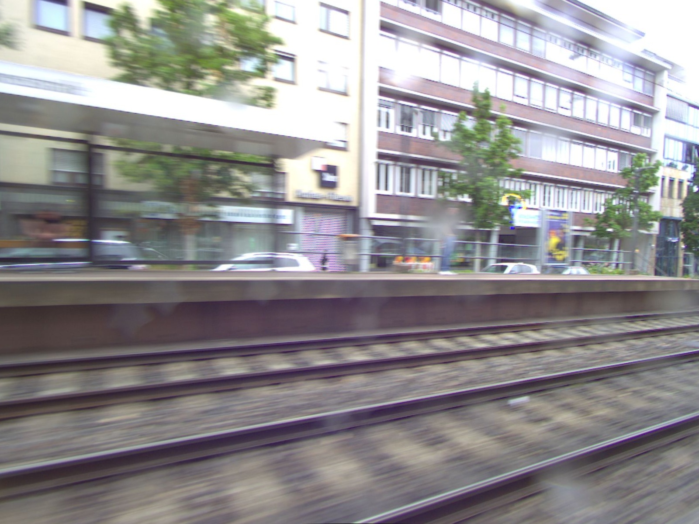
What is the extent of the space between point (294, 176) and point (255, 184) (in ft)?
13.9

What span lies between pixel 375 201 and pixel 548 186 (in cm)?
1444

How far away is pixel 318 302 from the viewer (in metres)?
8.70

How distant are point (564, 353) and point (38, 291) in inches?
306

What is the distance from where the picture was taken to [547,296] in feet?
40.1

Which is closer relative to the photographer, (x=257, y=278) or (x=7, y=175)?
(x=257, y=278)

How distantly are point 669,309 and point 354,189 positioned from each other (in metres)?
14.5

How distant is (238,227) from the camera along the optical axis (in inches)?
792

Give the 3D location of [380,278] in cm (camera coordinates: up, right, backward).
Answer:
(-33, 62, -855)

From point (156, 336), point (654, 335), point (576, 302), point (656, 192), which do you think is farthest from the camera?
point (656, 192)

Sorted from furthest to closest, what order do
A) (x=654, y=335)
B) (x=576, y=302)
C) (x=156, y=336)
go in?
1. (x=576, y=302)
2. (x=654, y=335)
3. (x=156, y=336)

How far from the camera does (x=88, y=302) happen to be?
679 cm

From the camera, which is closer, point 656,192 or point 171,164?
point 171,164

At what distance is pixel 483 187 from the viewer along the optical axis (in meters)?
20.0

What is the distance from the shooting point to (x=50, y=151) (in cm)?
1634

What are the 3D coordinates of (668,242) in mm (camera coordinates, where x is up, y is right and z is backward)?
(1754, 29310, -38844)

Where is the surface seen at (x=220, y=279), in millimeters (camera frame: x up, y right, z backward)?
(-280, -2096, -7058)

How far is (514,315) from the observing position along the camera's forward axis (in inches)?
431

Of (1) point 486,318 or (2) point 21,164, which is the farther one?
(2) point 21,164

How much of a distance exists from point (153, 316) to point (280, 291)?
6.91ft

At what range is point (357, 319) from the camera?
9.16 m

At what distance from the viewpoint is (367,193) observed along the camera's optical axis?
2191 centimetres

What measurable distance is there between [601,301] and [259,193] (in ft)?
47.8
